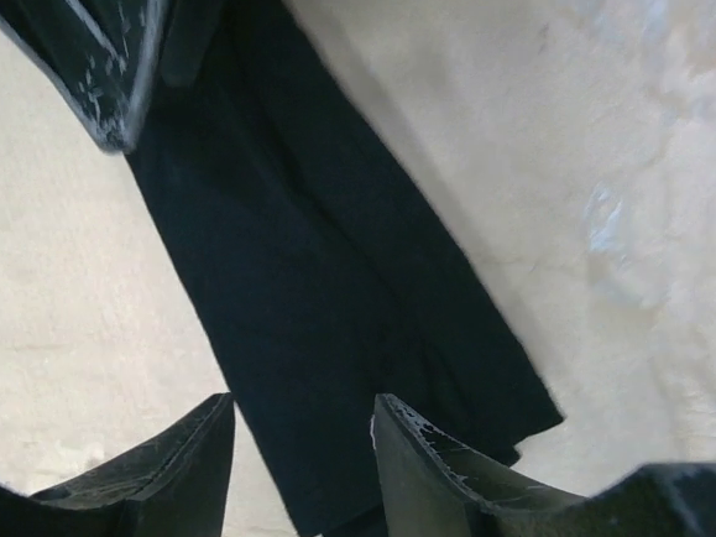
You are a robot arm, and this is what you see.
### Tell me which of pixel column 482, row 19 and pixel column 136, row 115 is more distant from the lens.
pixel column 482, row 19

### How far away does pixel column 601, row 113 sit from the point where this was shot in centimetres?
19.6

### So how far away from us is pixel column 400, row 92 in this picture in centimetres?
20.8

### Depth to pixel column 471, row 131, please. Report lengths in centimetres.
20.5

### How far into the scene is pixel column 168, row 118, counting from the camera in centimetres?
21.9

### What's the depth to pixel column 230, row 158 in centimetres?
21.8

